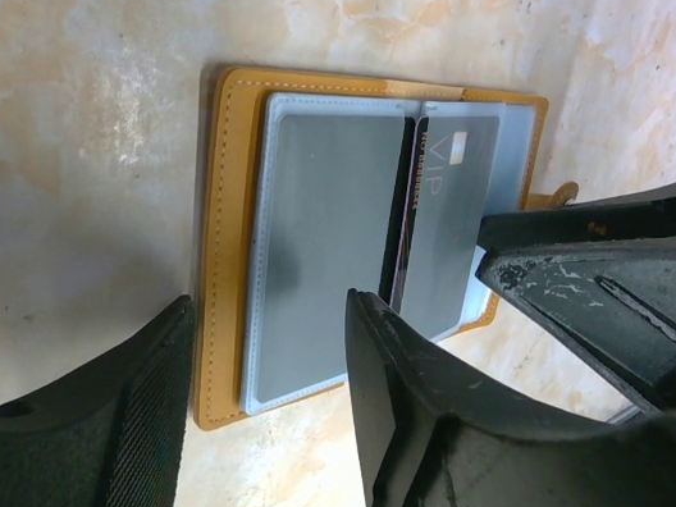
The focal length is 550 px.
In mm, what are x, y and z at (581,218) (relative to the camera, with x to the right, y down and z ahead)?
(92, -14, 222)

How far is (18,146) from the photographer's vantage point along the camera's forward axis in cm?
10.6

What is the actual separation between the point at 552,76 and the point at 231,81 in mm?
166

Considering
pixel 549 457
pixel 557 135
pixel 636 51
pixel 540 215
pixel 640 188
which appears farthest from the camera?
pixel 640 188

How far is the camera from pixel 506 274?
19.3 cm

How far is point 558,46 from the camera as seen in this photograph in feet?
0.79

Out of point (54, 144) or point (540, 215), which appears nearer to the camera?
point (54, 144)

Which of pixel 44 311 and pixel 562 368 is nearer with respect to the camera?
pixel 44 311

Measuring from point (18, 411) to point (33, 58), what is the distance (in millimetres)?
70

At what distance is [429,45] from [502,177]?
0.236ft

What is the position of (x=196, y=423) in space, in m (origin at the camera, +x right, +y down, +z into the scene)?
(-0.043, 0.051, 0.163)

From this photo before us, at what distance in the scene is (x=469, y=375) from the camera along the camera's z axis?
101 millimetres

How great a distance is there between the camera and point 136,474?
0.08 meters

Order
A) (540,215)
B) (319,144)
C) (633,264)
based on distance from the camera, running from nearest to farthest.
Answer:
(319,144)
(633,264)
(540,215)

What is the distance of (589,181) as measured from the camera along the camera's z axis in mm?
305

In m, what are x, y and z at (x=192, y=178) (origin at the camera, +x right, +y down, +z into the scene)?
(-0.037, -0.019, 0.138)

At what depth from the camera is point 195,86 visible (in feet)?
0.42

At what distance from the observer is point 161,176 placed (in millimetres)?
131

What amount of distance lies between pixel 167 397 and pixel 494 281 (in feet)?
0.42

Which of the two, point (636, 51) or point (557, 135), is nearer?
point (557, 135)

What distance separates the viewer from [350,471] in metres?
0.24

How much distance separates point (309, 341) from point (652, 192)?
0.15m

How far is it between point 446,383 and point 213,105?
0.282ft
